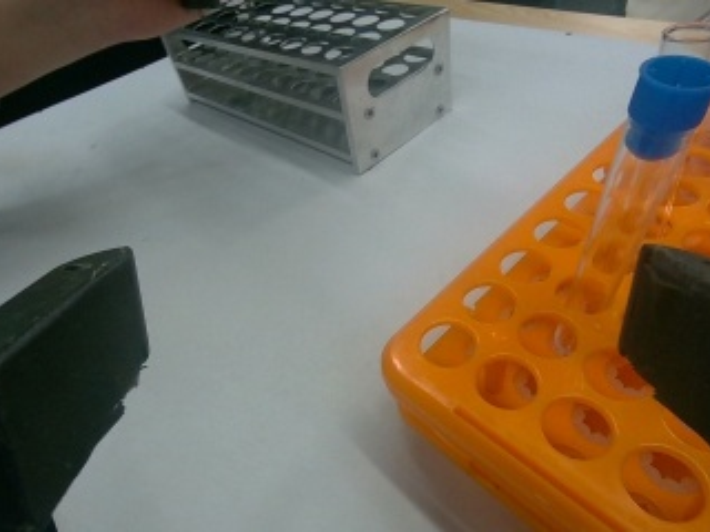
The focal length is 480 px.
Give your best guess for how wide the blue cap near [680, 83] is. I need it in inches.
0.6 inches

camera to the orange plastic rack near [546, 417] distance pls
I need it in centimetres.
13.7 centimetres

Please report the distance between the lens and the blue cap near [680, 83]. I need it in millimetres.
108 millimetres

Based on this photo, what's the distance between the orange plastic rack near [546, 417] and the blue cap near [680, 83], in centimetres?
9.1 centimetres

